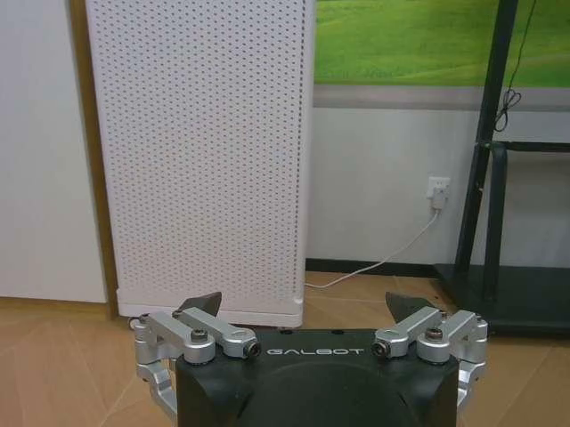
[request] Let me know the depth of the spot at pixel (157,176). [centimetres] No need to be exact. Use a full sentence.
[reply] The spot at pixel (157,176) appears at a camera distance of 94 cm.
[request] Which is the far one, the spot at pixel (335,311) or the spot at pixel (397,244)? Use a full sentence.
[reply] Between the spot at pixel (335,311) and the spot at pixel (397,244), the one lying at greater depth is the spot at pixel (397,244).
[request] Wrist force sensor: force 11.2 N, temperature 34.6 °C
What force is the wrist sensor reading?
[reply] 11.2 N
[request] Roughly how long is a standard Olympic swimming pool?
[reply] 50 metres
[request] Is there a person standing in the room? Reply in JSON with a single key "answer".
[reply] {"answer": "no"}
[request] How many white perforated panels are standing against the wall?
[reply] There is one white perforated panel.
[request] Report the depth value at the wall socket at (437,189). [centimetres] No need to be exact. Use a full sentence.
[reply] From the lens, the wall socket at (437,189) is about 139 cm away.
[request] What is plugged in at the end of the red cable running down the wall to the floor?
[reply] The cable is white, not red.
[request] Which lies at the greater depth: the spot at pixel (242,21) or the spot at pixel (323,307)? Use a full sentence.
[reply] For the spot at pixel (242,21) versus the spot at pixel (323,307), the deeper object is the spot at pixel (323,307).
